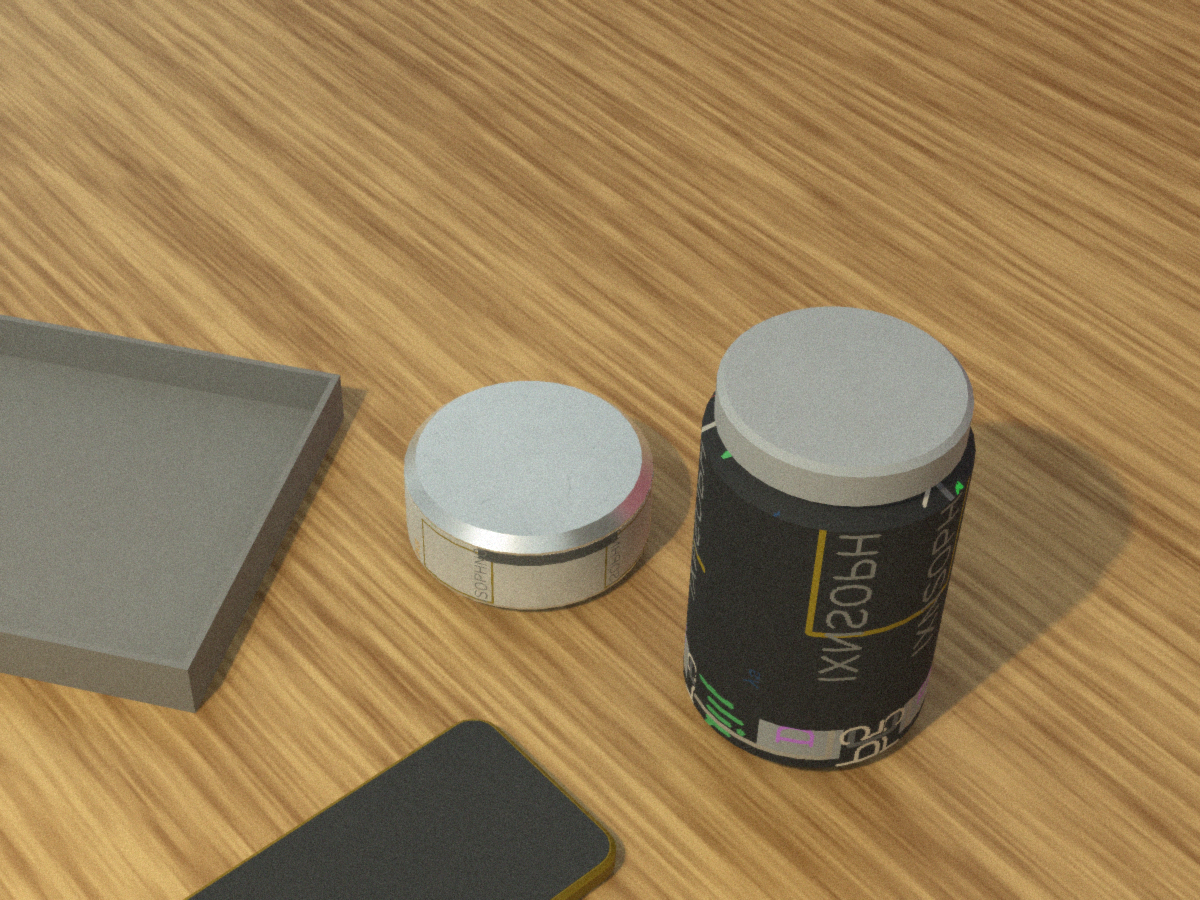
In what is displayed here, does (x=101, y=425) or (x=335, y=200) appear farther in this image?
(x=335, y=200)

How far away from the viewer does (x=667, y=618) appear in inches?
26.06

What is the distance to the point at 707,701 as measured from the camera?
61.6cm

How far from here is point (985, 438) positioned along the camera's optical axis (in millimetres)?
731

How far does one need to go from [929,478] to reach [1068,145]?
38.3 cm

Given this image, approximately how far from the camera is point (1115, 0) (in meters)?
0.97

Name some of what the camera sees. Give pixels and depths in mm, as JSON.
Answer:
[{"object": "can", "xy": [528, 494], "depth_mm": 654}]

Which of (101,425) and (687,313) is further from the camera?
(687,313)

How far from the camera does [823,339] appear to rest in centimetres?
56.8

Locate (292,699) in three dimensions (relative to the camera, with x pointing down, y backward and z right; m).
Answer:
(0.080, -0.633, -0.099)

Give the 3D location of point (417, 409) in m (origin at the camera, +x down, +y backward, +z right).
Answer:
(-0.015, -0.736, -0.068)

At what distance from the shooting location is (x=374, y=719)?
627 millimetres

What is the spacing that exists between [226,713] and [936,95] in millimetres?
458

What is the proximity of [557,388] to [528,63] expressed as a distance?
271mm

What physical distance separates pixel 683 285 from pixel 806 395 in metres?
0.25

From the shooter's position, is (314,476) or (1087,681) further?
(314,476)

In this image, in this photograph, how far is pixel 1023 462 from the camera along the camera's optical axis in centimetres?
72.2

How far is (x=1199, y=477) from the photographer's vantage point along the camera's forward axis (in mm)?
718
